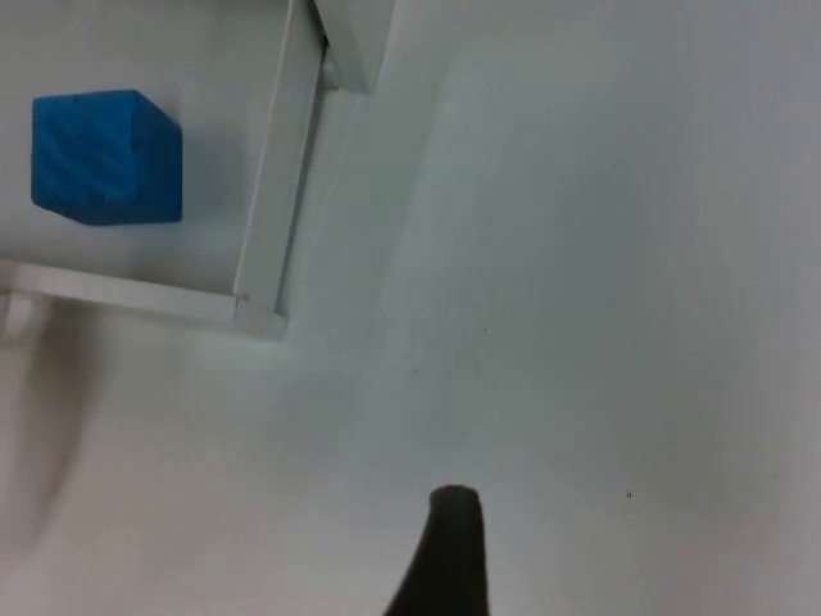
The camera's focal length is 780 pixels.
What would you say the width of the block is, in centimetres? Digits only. 6.8
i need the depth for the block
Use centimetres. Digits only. 35.4
